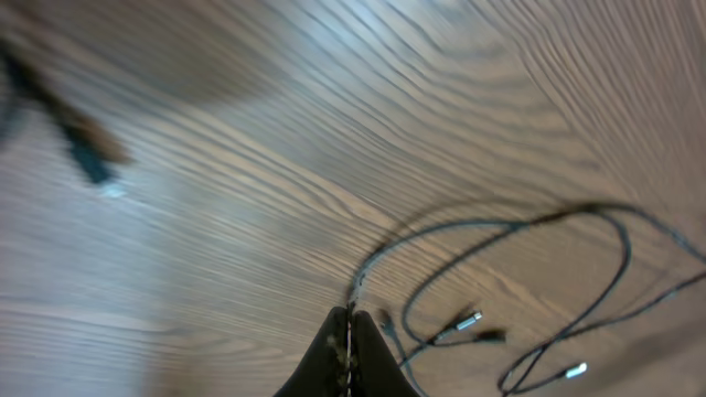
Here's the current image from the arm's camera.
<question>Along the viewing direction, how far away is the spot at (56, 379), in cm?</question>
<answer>26.4 centimeters</answer>
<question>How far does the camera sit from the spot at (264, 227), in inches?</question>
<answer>9.0 inches</answer>
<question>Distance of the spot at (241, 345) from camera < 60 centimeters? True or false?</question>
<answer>True</answer>
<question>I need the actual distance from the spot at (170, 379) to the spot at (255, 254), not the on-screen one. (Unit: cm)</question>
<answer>15.5 centimeters</answer>
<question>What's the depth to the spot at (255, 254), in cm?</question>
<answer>24.1 centimeters</answer>
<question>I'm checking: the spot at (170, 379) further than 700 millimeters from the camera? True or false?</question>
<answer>False</answer>
